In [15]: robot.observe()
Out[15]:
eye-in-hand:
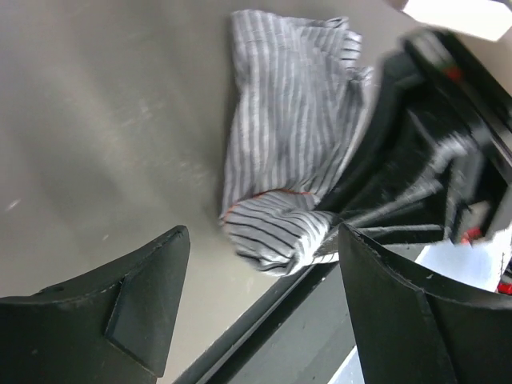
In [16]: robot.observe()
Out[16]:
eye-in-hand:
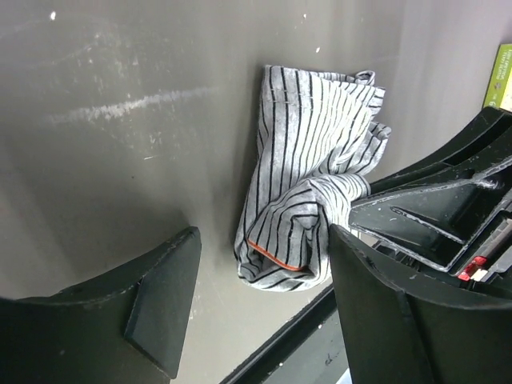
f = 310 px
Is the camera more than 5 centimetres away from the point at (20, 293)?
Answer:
yep
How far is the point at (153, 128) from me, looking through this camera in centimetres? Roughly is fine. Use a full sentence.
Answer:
The point at (153, 128) is at a depth of 12 centimetres.
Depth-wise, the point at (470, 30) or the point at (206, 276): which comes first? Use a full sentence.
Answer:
Depth-wise, of the point at (470, 30) and the point at (206, 276), the nearer is the point at (206, 276).
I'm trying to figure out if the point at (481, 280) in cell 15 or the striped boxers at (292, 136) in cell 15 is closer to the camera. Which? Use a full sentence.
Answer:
Out of the point at (481, 280) in cell 15 and the striped boxers at (292, 136) in cell 15, closest to the camera is the striped boxers at (292, 136) in cell 15.
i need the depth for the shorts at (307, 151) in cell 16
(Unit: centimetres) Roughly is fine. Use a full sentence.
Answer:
The camera is separated from the shorts at (307, 151) in cell 16 by 16 centimetres.
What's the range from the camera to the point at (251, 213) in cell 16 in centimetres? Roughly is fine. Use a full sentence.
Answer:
The z-distance from the camera to the point at (251, 213) in cell 16 is 16 centimetres.
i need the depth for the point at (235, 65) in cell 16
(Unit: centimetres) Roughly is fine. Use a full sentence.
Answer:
The depth at the point at (235, 65) in cell 16 is 14 centimetres.
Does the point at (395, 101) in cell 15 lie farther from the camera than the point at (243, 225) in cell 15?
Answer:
nope
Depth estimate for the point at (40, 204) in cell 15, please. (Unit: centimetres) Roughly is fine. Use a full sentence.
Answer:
The estimated depth of the point at (40, 204) in cell 15 from the camera is 13 centimetres.
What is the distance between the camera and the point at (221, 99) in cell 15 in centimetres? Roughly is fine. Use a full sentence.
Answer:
The estimated depth of the point at (221, 99) in cell 15 from the camera is 18 centimetres.
